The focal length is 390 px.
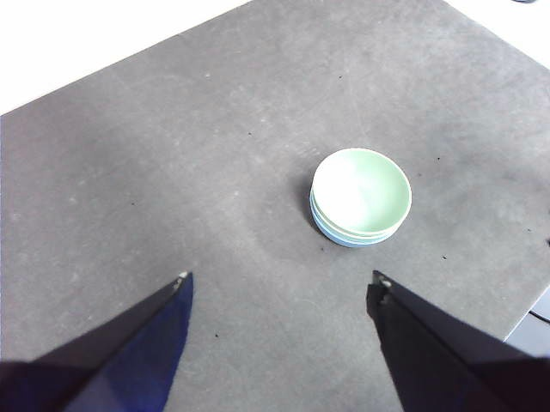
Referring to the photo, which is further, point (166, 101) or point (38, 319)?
point (166, 101)

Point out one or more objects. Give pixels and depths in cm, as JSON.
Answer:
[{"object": "stacked bowls", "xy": [361, 197], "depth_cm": 63.2}]

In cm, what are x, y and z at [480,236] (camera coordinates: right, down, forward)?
(31.1, 4.7, 61.2)

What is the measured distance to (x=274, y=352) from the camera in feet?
1.652

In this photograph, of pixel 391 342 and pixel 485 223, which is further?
pixel 485 223

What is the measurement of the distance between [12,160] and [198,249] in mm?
342

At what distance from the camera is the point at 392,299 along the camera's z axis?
109 millimetres

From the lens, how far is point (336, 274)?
1.846 feet

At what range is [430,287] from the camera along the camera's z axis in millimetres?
564

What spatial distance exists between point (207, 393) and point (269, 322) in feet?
0.371

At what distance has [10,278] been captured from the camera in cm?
53.4

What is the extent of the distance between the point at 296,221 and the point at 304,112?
23.0cm

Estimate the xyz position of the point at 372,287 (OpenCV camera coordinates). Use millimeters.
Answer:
(30, 26, 127)

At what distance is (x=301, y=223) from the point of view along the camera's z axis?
601 millimetres

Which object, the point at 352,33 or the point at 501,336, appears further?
the point at 352,33

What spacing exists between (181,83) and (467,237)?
1.850 ft

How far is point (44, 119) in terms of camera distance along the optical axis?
0.670 metres

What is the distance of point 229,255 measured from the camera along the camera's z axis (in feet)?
1.864
